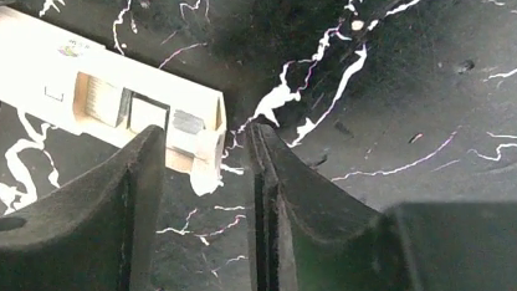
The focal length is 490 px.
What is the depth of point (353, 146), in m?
0.145
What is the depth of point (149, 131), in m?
0.132
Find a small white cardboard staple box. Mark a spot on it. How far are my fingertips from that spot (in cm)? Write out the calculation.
Where the fingertips would meet: at (204, 133), depth ≈ 14.9 cm
Small white cardboard staple box: at (49, 72), depth ≈ 15.3 cm
Ahead = object depth − fingertip depth = 15.3 − 14.9 = 0.4 cm
Right of the fingertips ≈ -4.9 cm
Down from the fingertips ≈ -1.8 cm
Distance = √(ahead² + right² + down²) = √(0.4² + (-4.9)² + (-1.8)²) = 5.2 cm
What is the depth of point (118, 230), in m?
0.070
